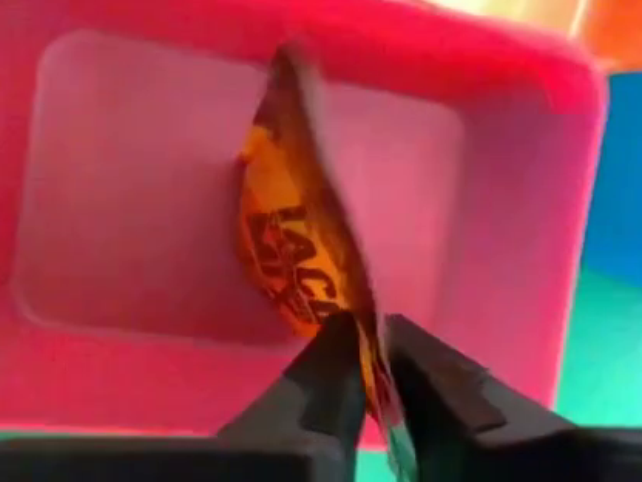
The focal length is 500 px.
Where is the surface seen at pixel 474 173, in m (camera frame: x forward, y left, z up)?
(0.202, -0.062, 0.027)

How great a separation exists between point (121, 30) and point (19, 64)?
3.5 cm

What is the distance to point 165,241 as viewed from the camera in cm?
18.9

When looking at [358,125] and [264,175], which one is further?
[358,125]

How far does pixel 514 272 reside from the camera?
173 millimetres

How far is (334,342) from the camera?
0.088 meters

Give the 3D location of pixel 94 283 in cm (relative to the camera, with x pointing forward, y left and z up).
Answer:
(18.4, 8.3, -1.6)

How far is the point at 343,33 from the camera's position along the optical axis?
0.156m

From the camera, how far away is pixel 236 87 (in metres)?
0.190

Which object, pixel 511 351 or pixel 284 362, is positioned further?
pixel 284 362

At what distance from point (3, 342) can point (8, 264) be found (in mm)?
28

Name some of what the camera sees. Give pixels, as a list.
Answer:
- reddish-brown clear sachet [293,229]

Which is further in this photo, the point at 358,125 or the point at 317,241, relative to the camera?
the point at 358,125

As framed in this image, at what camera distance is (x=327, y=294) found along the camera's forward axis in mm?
114

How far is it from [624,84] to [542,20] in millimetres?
43

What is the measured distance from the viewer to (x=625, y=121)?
0.202 meters

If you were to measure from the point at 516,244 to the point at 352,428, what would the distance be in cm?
11.7

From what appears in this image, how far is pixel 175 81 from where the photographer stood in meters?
0.185
